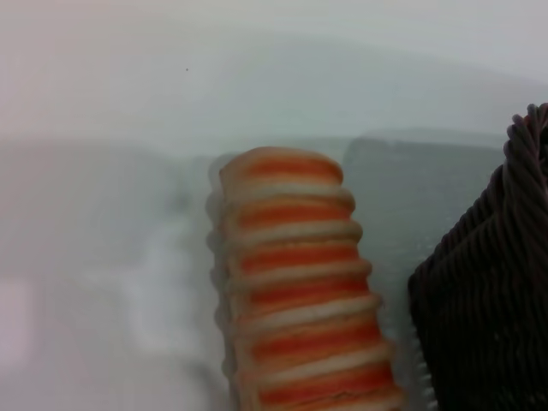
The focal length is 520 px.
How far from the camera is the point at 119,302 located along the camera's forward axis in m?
0.20

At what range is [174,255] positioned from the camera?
0.21 m

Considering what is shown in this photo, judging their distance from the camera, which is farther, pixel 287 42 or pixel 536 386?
pixel 287 42

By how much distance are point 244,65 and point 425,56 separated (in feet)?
0.41

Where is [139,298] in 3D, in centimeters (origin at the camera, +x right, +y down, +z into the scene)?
(-5.0, 3.5, 20.1)

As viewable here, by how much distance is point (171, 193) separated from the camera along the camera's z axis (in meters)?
0.22

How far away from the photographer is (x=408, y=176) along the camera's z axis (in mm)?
279

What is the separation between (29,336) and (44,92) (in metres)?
0.10

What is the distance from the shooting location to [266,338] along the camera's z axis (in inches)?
7.10

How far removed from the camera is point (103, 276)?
0.652 ft

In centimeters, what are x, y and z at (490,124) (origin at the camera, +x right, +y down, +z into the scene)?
(13.5, -5.1, 32.1)

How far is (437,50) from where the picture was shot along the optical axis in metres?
0.33

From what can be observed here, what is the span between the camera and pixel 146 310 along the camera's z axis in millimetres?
201

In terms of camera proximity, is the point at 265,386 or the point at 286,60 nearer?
the point at 265,386

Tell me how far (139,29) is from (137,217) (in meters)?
0.09

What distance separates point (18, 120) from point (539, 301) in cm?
19.9

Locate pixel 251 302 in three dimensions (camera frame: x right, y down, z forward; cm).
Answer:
(-0.6, 3.4, 18.8)

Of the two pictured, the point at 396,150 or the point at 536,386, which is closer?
the point at 536,386

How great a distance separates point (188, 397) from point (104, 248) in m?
0.07

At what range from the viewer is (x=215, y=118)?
24.3 cm

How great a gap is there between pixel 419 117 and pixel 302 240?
0.467ft
